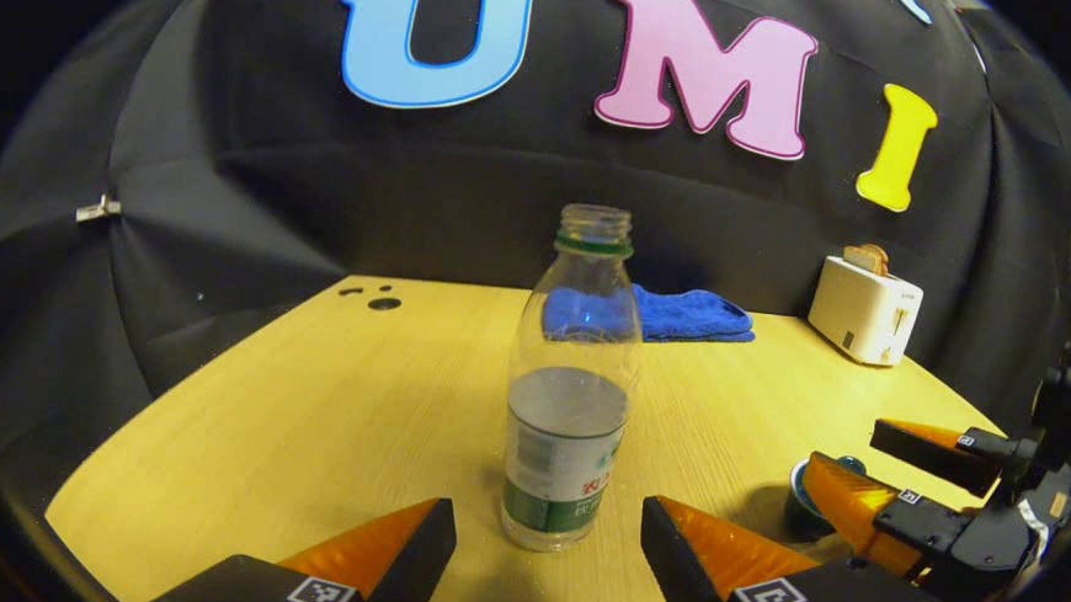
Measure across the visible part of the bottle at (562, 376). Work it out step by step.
Actual size ≈ 5.6 cm
Edge pixels: (510, 370), (632, 386)
Size in the image = √((632 - 510)² + (386 - 370)²) = 123 px
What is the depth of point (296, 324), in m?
0.48
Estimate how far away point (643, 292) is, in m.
0.62
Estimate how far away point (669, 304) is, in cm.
59.6
